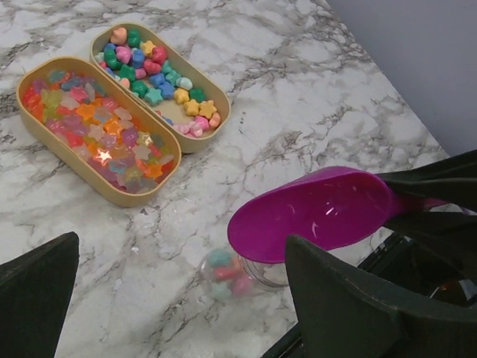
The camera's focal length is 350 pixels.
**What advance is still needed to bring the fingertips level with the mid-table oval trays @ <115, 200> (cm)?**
16.2

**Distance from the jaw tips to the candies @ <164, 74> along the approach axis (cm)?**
35.3

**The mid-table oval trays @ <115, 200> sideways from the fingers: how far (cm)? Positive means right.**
-8.2

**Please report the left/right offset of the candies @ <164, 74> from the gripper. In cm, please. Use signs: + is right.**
-3.8

